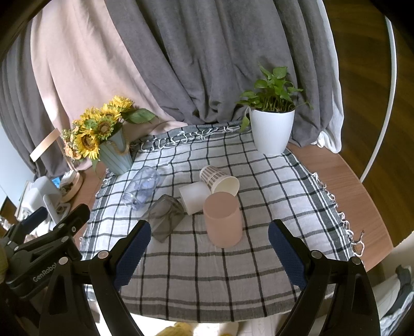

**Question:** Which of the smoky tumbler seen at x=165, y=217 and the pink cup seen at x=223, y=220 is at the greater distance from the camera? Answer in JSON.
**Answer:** {"value": "smoky tumbler"}

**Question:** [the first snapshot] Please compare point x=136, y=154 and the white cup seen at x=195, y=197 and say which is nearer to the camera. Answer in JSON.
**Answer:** {"value": "white cup seen at x=195, y=197"}

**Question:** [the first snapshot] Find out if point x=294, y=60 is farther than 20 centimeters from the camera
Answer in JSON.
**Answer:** {"value": true}

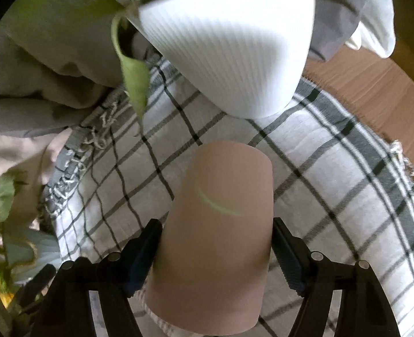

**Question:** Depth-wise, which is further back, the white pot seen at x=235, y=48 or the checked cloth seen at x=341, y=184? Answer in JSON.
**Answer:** {"value": "checked cloth"}

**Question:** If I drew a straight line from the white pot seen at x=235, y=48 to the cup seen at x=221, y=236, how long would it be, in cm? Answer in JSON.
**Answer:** {"value_cm": 10.3}

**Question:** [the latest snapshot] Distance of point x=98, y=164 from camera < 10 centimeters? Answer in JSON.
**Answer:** {"value": false}

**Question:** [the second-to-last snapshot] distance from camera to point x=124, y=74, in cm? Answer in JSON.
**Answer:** {"value_cm": 43.2}

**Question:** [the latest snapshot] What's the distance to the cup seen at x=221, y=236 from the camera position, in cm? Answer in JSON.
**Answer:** {"value_cm": 8.4}

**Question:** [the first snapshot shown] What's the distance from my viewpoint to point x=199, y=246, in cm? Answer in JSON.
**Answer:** {"value_cm": 30.9}

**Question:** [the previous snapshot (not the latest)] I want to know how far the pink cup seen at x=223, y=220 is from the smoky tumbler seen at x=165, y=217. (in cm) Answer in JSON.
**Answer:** {"value_cm": 18.3}

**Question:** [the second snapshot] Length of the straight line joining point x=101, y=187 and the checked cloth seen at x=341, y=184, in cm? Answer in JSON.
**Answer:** {"value_cm": 32.2}

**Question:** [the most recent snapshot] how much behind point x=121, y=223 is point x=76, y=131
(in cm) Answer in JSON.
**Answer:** {"value_cm": 4.3}

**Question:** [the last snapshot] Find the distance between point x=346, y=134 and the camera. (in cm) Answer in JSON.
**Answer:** {"value_cm": 13.8}

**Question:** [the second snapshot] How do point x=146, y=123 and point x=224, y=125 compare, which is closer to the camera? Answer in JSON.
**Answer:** {"value": "point x=224, y=125"}

